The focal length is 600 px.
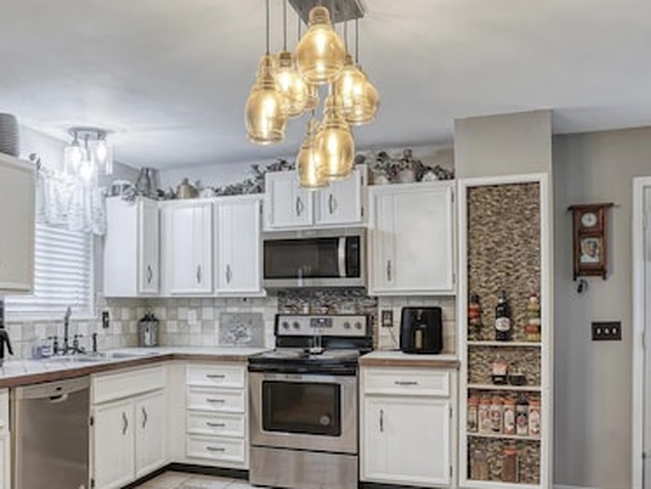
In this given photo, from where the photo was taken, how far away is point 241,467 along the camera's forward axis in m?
4.11

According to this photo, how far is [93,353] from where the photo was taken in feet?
13.7

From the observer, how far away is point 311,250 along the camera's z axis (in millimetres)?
4373

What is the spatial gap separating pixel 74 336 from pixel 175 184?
5.64 feet

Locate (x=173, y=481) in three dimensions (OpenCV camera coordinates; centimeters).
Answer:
(-109, 169, 407)

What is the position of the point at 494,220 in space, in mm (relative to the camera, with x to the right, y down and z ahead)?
(1053, -136, 3959)

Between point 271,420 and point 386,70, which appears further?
point 271,420

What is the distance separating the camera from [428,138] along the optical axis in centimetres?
458

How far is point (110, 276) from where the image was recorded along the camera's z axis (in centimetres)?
454

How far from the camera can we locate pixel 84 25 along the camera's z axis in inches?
100

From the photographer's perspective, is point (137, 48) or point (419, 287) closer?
point (137, 48)

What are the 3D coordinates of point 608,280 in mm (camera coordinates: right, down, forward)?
(1876, 257, 4248)

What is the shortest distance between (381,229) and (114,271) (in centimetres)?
207

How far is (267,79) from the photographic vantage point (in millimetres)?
2047

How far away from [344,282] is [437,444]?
49.0 inches

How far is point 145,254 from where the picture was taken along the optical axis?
458 cm

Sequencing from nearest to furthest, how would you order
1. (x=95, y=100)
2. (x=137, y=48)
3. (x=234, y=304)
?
1. (x=137, y=48)
2. (x=95, y=100)
3. (x=234, y=304)

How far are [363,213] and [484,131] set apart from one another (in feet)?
3.06

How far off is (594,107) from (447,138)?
1.01 meters

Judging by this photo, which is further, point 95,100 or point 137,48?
point 95,100

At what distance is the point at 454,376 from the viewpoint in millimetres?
3864

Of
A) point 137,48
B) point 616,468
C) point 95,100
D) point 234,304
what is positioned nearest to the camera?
point 137,48

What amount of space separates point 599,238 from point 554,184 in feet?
1.54
